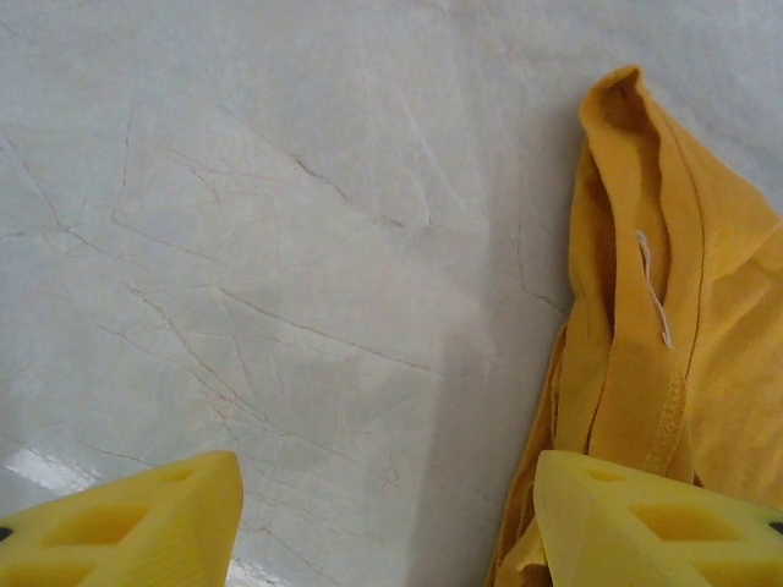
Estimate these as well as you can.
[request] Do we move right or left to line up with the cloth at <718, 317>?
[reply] For alignment with the cloth at <718, 317>, the direction of travel is right.
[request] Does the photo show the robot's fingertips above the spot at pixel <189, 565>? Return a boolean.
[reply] True.
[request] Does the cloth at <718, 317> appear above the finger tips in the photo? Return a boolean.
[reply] True.
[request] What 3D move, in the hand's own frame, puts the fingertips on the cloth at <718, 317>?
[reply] The hand-frame displacement from the fingertips to the cloth at <718, 317> is 13.7 cm right, 2.2 cm down and 10.4 cm forward.
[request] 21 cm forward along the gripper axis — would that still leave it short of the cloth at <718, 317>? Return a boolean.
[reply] False
